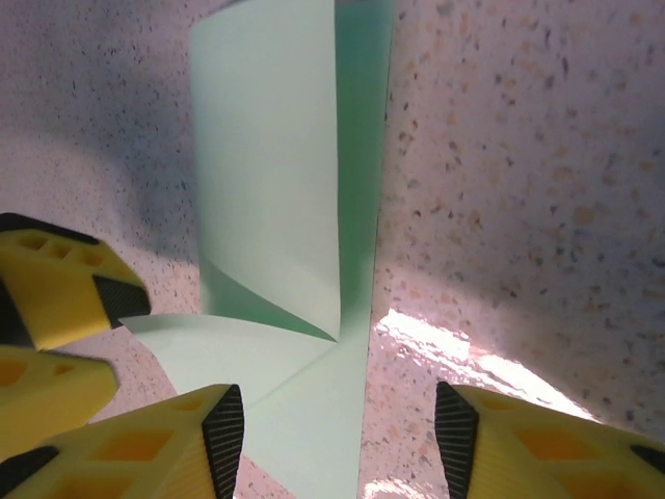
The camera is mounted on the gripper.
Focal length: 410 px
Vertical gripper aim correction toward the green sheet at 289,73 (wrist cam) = Up
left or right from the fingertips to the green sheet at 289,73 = Left
